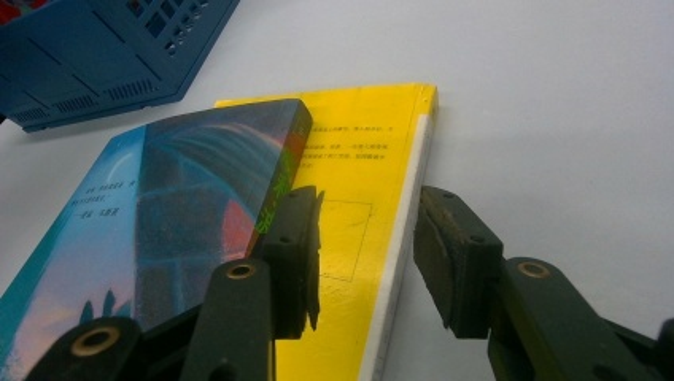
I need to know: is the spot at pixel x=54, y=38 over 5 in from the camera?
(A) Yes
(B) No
(A)
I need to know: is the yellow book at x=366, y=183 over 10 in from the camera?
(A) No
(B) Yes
(A)
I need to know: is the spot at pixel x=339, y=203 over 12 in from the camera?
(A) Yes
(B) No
(B)
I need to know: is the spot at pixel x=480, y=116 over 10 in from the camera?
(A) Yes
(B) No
(B)
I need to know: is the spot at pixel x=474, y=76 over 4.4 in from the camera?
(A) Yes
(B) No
(A)
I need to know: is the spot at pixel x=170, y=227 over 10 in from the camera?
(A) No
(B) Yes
(A)
